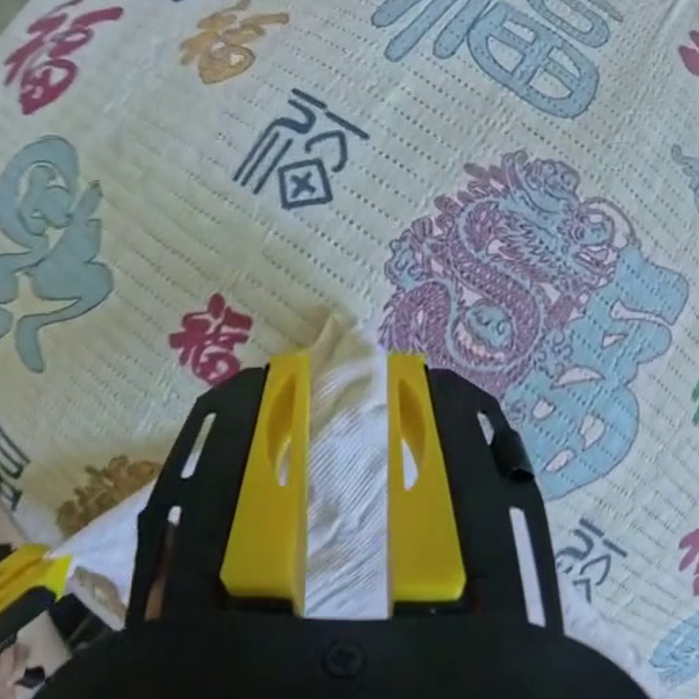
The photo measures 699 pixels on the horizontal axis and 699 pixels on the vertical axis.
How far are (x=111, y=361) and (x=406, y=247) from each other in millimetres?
161

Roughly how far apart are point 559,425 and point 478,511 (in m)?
0.126

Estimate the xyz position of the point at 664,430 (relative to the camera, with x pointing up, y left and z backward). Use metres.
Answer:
(-0.043, -0.173, -0.164)

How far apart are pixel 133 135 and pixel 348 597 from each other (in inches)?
10.97

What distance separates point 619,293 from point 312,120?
0.171 m

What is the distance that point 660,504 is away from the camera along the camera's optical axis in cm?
16.7

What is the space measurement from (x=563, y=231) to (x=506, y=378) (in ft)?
0.247

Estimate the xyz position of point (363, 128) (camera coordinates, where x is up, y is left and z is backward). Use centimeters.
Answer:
(10.3, -0.6, -16.2)

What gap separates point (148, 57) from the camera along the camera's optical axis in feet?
0.542

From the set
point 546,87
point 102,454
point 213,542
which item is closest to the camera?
point 213,542

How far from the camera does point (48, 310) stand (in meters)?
0.181

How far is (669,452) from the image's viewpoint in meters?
0.164

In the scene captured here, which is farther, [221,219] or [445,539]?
[221,219]

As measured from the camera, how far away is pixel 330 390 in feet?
0.562

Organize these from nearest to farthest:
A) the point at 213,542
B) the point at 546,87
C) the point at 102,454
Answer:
the point at 213,542 < the point at 546,87 < the point at 102,454

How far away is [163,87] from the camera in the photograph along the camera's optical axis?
0.546 ft

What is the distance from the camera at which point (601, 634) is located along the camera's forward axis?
6.89 inches

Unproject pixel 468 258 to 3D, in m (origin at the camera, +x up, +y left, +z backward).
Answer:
(0.041, -0.053, -0.164)

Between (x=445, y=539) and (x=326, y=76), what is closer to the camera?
(x=445, y=539)

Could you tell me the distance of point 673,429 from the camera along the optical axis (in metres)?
0.163

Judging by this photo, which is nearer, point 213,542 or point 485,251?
point 213,542

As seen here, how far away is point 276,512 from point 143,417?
14.8 centimetres

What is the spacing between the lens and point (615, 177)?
0.155 metres
